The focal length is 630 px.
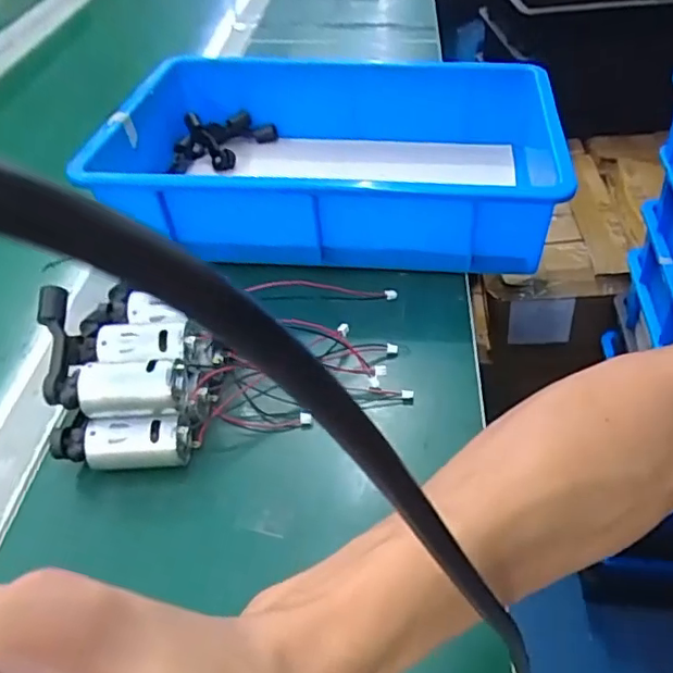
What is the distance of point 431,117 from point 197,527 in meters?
0.533

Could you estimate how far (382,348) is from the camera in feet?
1.588

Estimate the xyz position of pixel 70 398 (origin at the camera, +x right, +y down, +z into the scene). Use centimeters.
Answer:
(-16.4, 3.9, 40.6)

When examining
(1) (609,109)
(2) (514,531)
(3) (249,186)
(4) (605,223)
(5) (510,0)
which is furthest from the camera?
(1) (609,109)

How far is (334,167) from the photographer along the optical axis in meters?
0.702

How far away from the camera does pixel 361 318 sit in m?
0.498

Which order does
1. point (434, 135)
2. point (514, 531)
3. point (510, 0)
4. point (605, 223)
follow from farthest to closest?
1. point (510, 0)
2. point (605, 223)
3. point (434, 135)
4. point (514, 531)

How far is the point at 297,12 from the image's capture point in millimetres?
1100

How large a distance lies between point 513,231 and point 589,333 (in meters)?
0.609

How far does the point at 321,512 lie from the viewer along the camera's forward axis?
0.395m

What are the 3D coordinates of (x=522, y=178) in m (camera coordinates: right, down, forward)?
(0.207, -0.175, 0.690)

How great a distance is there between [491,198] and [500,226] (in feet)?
0.094

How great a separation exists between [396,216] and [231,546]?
282 mm

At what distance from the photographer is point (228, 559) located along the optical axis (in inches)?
14.68

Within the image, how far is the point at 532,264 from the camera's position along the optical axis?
530mm

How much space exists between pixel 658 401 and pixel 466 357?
0.222 m

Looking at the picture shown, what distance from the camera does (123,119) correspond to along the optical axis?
602 millimetres

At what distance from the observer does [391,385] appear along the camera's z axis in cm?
46.0

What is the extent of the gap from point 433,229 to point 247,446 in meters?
0.231

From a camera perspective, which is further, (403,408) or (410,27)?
(410,27)

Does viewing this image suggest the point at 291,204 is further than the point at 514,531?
Yes

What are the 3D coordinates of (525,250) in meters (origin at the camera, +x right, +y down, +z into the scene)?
(0.159, -0.072, 0.518)
